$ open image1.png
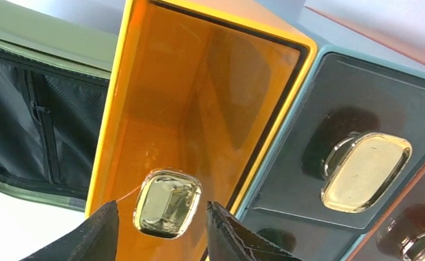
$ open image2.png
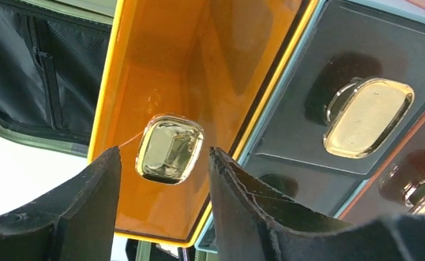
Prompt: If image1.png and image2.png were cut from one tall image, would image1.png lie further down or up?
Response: up

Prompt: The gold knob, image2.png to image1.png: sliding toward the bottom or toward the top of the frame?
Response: toward the bottom

